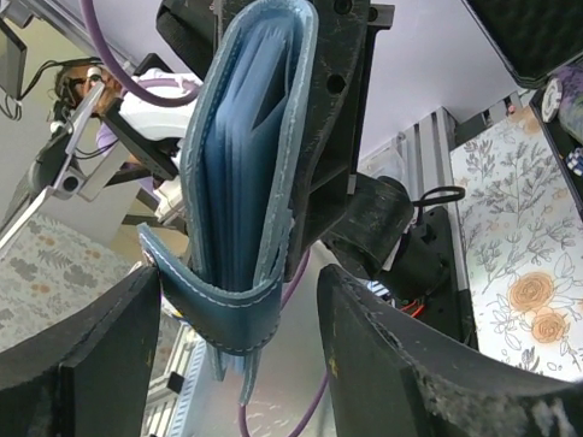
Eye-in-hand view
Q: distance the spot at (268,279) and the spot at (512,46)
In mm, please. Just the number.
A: 533
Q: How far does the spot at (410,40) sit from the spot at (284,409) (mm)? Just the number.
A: 501
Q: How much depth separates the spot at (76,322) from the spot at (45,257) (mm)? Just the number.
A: 2055
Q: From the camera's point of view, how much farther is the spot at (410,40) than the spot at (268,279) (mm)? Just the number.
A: 580
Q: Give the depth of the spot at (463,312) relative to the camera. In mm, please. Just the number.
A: 514
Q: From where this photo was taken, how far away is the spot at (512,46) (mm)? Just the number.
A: 566
